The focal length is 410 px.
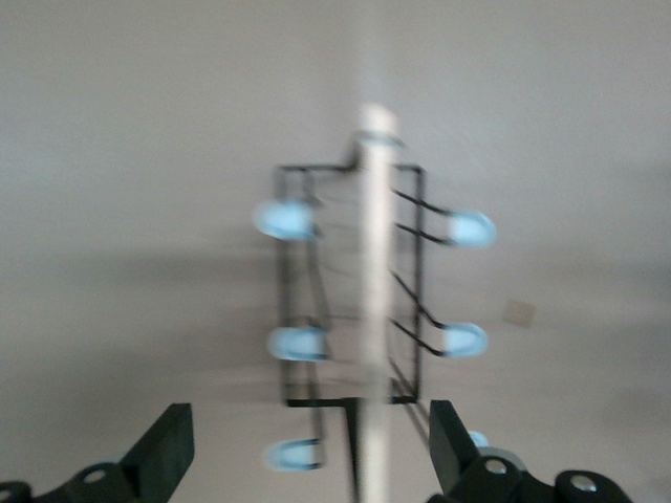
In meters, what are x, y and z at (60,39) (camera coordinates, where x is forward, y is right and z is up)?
(0.348, -0.240, 0.187)

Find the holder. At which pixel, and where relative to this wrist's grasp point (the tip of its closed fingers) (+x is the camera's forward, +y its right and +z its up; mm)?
[304, 283], offset (220, -22, 36)

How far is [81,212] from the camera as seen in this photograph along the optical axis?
0.37 metres

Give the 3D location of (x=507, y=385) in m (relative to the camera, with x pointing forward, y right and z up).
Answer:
(0.409, 0.171, -0.131)

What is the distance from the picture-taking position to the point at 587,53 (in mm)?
371

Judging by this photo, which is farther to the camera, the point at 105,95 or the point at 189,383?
the point at 189,383

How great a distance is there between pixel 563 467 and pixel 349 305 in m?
0.29

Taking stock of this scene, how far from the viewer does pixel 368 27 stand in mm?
359

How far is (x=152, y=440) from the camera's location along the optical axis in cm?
12.3

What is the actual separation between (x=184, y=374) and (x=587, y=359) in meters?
0.40

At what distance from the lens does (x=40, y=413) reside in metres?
0.39

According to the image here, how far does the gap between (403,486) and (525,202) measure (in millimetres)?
312

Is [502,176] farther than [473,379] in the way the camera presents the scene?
No

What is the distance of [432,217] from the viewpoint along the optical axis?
1.257ft

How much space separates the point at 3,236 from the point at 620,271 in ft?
1.92

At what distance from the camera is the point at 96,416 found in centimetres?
39.2

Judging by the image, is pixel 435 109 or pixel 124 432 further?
pixel 124 432

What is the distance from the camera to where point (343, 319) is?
1.281ft
